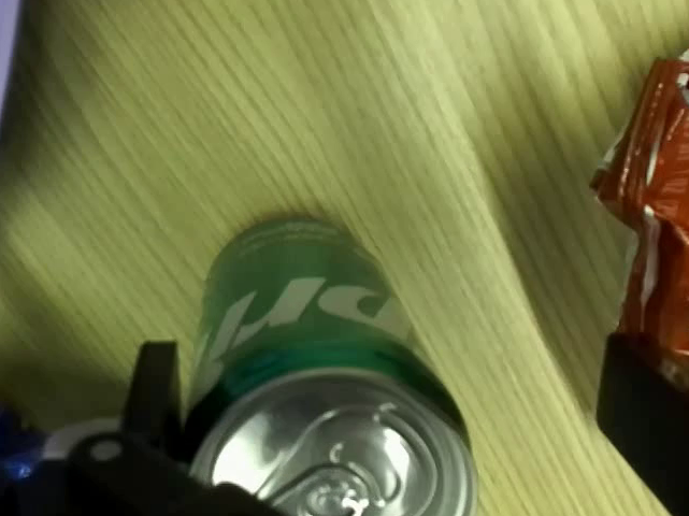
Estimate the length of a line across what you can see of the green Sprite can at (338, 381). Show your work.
Actual span: about 4.5 cm
Opposite edges: (190, 400), (430, 370)
Span in the image = sqrt((430 - 190)^2 + (400 - 370)^2) = 242 px
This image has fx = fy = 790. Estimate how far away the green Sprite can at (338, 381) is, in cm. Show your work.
Depth = focal length * actual span / span in the image = 790 * 4.5 / 242 = 14.7 cm
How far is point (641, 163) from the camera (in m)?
0.184
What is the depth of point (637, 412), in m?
0.147
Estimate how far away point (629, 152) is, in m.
0.189
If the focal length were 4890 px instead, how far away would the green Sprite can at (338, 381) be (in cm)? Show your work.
Depth = focal length * actual span / span in the image = 4890 * 4.5 / 242 = 90.9 cm
